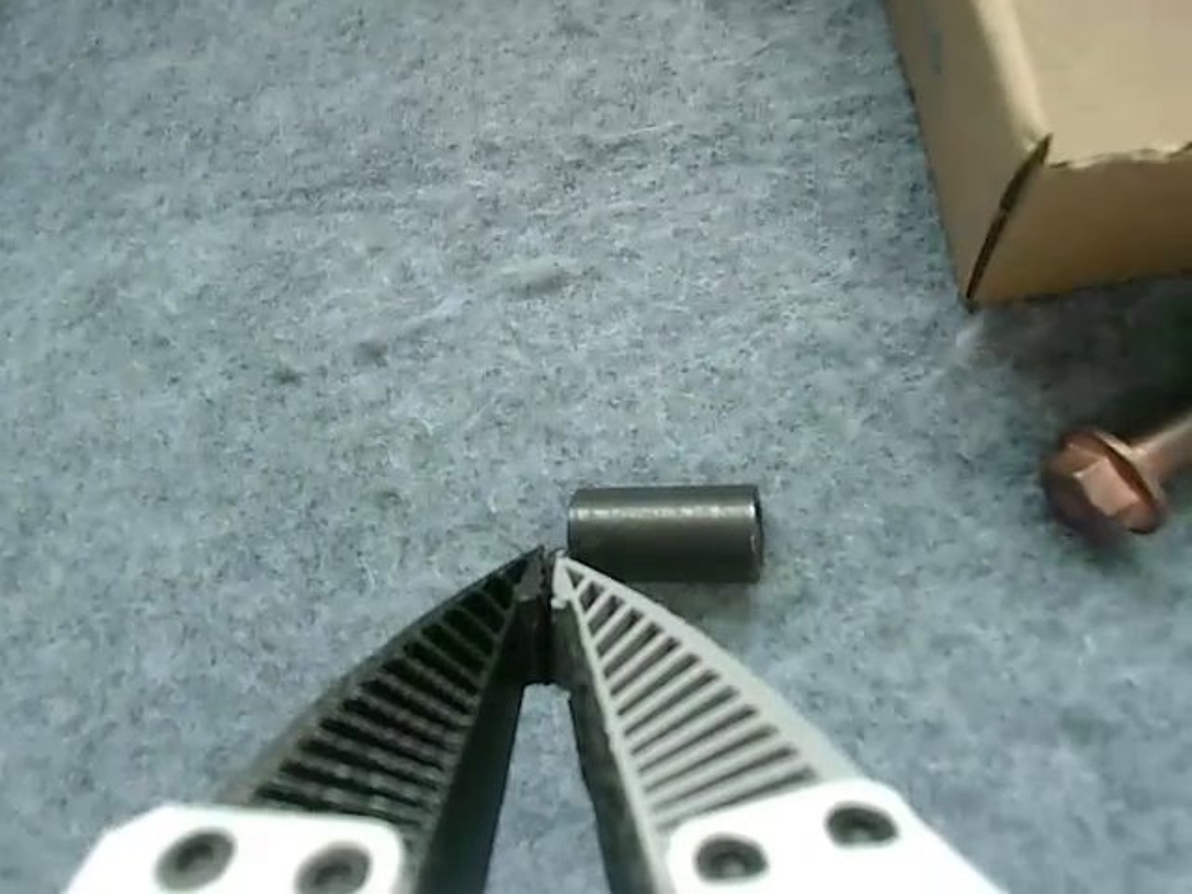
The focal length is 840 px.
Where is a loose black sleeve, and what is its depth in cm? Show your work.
Position in the image: (665, 533)
Endpoints: (567, 534), (762, 534)
Span in the image = 762 - 567 = 195 px
Actual span: about 3.5 cm
Distance from the camera = focal length * actual span / span in the image = 840 * 3.5 / 195 = 15.1 cm
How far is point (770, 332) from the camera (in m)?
0.168
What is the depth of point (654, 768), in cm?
8.7
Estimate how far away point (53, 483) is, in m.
0.208
